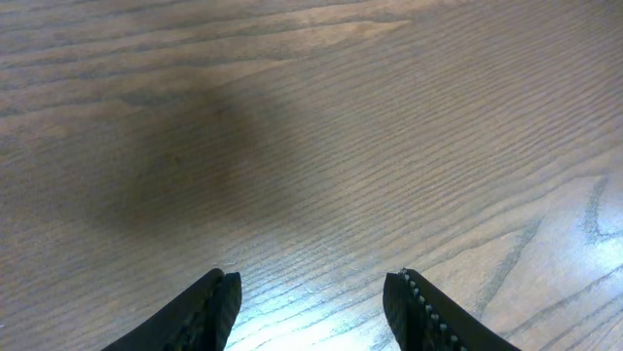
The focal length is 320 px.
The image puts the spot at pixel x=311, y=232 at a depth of 7.9 in.
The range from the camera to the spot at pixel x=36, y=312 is 6.3 in.
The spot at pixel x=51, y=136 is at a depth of 6.9 in.
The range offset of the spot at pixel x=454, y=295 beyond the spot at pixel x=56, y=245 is 1.9 in.
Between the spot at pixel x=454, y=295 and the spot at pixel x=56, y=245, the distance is 9.6 in.
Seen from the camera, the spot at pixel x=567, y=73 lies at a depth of 10.9 in.
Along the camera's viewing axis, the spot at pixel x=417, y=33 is 9.6 in out.
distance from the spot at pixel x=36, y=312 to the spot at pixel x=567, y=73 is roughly 16.3 in
